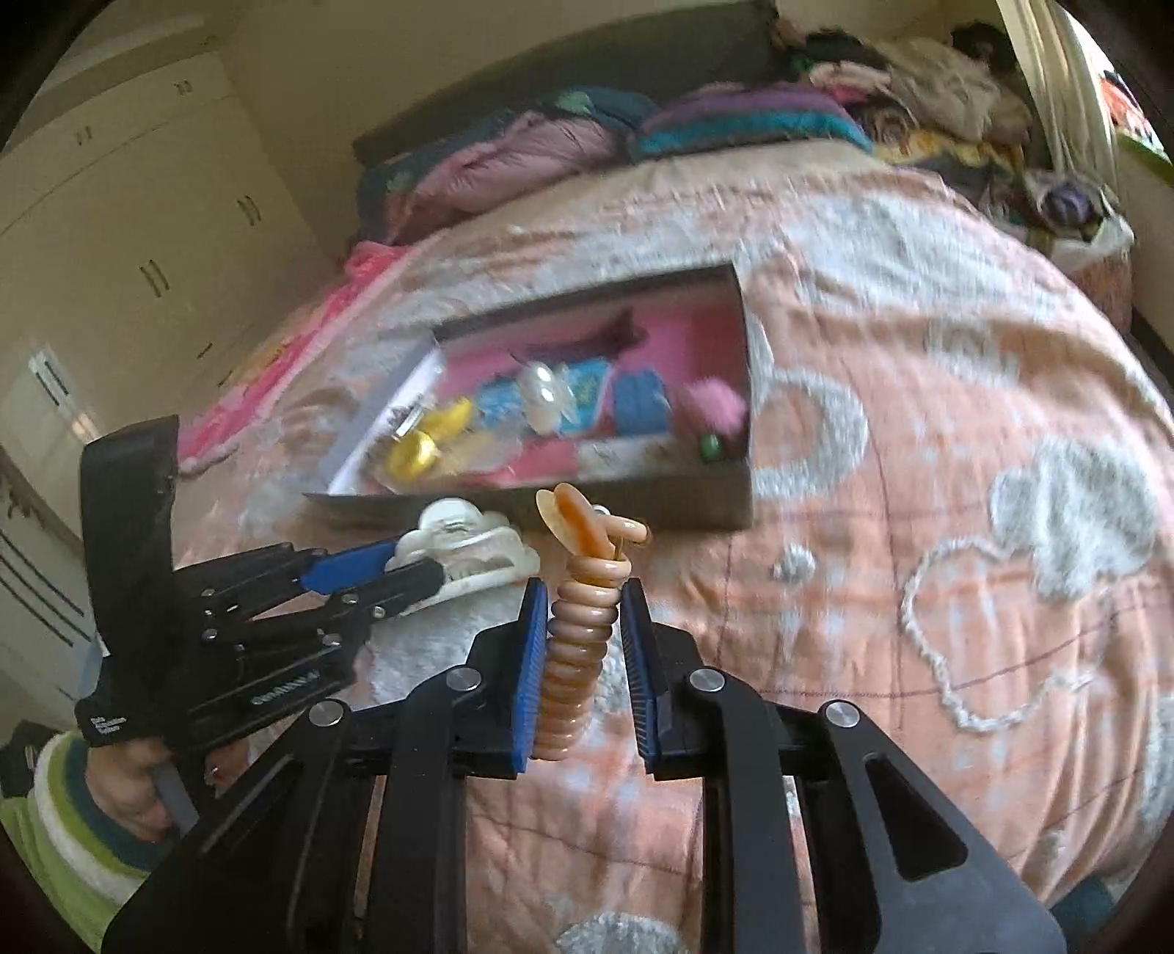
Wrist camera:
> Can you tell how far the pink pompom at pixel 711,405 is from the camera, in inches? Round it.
8
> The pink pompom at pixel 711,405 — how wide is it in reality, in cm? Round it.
3
